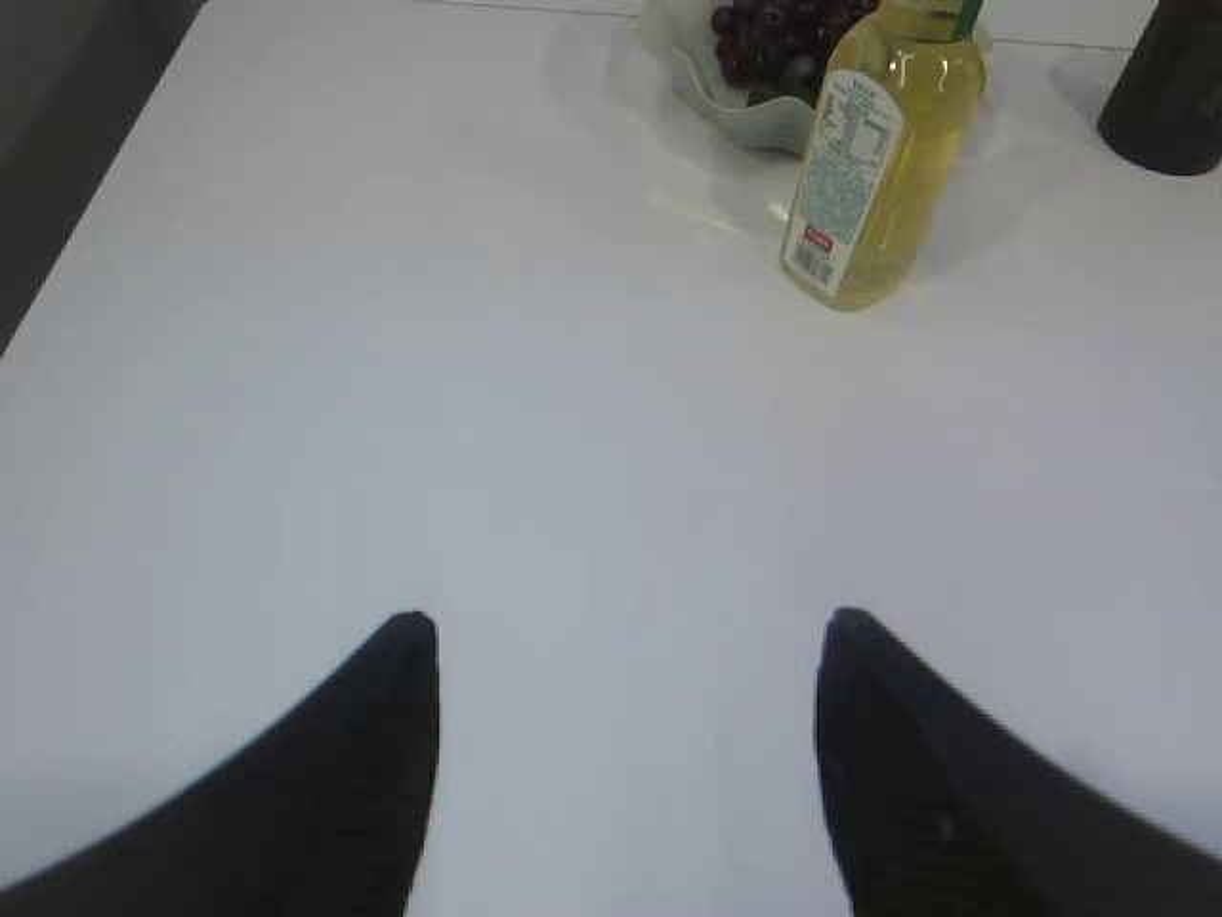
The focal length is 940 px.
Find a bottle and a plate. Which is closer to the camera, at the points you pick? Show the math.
Bottle: at (879, 157), depth ≈ 40.4 cm
Plate: at (688, 79), depth ≈ 53.6 cm
Comparison: 40.4 < 53.6
Closer: bottle
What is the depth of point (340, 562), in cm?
37.3
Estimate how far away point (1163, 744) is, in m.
0.346
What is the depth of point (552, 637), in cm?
35.8
